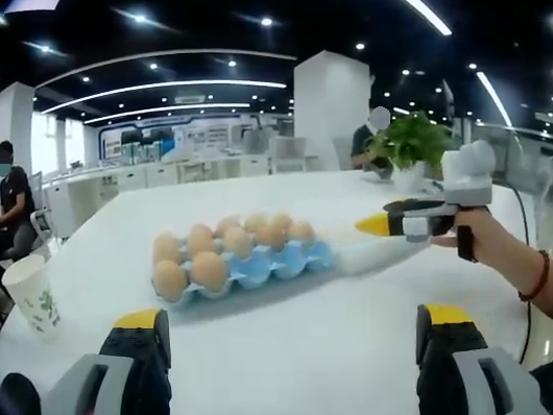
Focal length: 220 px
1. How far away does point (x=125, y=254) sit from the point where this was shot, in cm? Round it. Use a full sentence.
The range from the camera to point (x=125, y=254) is 33 cm.
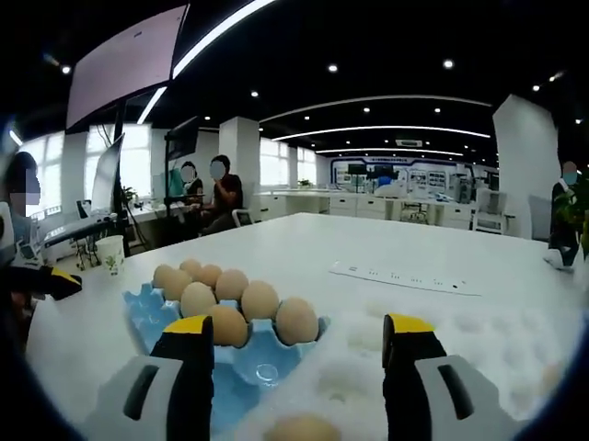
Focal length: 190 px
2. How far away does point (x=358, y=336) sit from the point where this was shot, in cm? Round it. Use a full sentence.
The range from the camera to point (x=358, y=336) is 14 cm.
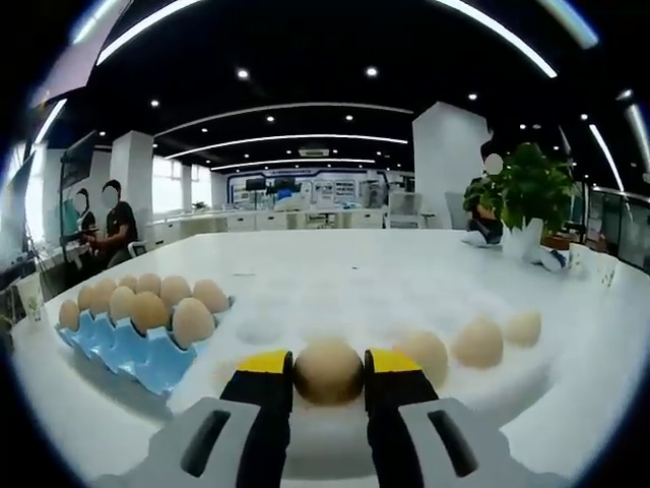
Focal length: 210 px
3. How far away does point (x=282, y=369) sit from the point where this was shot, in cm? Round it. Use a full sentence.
The range from the camera to point (x=282, y=369) is 8 cm.
